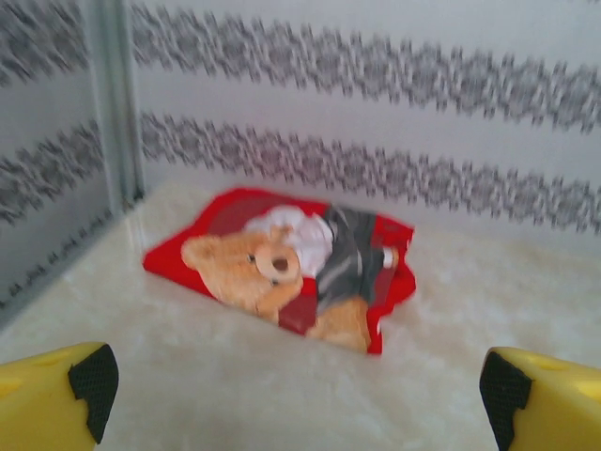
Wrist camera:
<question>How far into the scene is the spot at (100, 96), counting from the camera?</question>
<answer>0.477 m.</answer>
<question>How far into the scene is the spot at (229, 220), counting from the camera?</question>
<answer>0.430 m.</answer>
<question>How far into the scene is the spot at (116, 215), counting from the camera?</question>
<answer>0.554 m.</answer>
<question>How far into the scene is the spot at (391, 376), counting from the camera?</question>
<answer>0.317 m.</answer>
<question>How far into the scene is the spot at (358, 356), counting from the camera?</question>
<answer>0.331 m.</answer>
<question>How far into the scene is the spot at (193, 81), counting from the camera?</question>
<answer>0.489 m.</answer>
